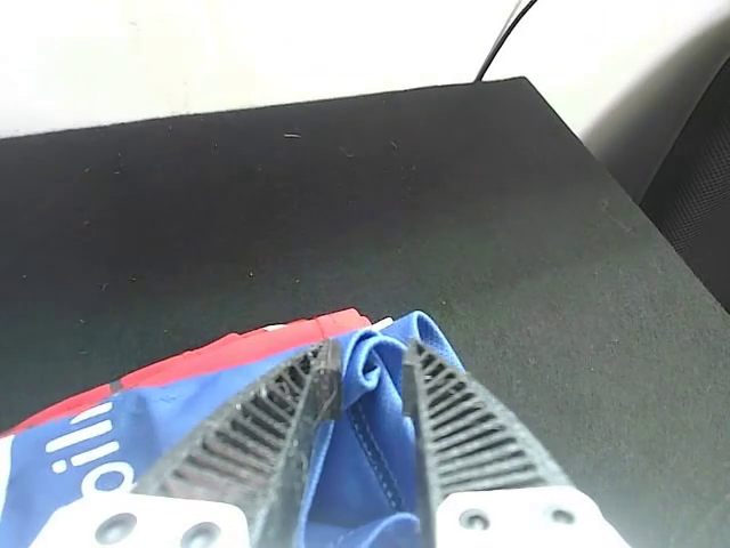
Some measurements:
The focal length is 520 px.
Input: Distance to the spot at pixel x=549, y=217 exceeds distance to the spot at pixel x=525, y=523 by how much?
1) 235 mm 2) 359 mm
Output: 1
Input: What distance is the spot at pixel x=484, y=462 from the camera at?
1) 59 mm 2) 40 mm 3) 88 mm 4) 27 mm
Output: 3
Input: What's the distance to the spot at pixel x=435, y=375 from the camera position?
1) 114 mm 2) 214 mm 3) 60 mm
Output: 1
